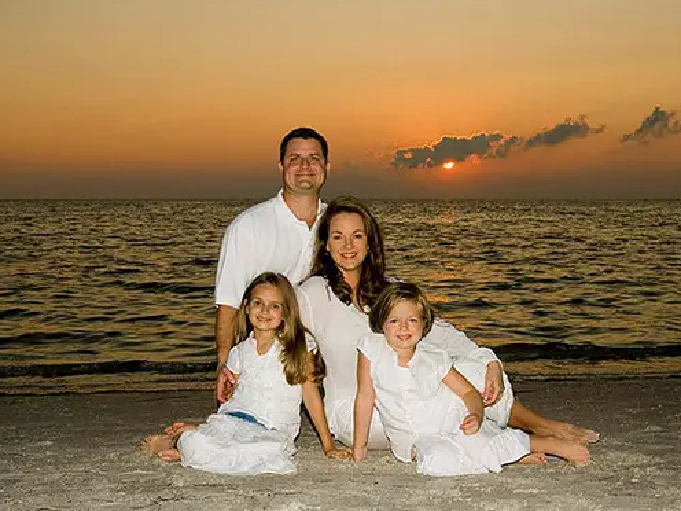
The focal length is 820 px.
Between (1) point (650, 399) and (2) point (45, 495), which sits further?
(1) point (650, 399)

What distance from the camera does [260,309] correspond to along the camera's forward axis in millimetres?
4594

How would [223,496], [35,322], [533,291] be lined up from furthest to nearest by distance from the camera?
[533,291] → [35,322] → [223,496]

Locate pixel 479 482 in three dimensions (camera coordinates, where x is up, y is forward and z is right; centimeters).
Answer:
(-111, 399, 68)

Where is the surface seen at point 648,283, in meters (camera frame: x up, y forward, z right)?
(-0.60, 17.37, 6.60)

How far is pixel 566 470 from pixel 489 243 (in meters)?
26.9

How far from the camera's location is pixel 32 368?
908cm

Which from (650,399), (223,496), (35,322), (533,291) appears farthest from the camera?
(533,291)

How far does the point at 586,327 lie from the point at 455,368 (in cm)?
814

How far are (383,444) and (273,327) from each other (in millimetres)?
932

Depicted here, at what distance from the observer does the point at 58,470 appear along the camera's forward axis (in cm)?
434

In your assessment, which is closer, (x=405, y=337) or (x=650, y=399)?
(x=405, y=337)

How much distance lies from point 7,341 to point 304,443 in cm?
705

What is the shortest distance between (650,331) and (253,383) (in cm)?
837

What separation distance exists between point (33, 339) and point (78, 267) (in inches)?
407

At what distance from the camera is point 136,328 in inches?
470

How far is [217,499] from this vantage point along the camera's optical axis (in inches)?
148

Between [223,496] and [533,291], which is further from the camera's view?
[533,291]

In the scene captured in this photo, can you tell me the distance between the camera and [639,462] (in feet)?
14.2

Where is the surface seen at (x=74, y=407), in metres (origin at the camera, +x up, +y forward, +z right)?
(-1.18, 6.39, -2.07)

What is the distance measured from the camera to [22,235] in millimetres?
33317

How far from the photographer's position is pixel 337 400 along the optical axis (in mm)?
4699

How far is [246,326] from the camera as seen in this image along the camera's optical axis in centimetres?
484
